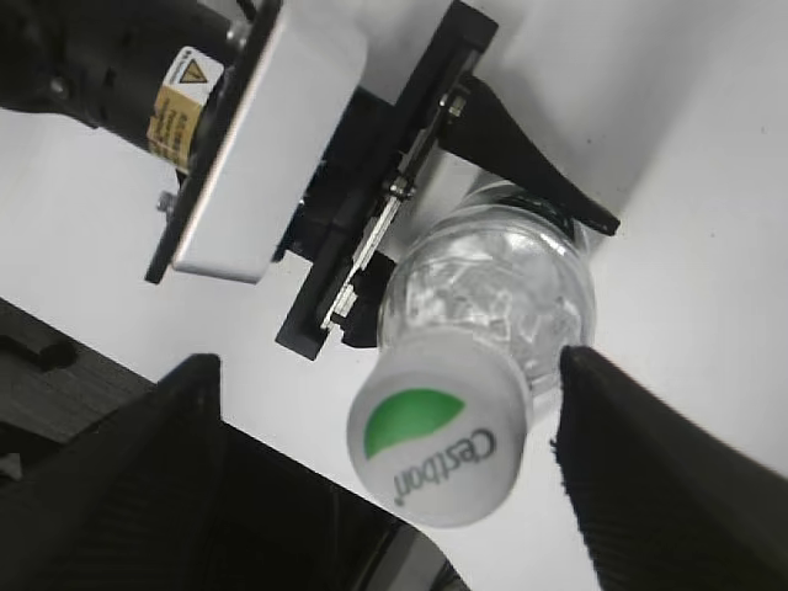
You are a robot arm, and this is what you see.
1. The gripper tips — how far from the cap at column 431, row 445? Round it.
0.02 metres
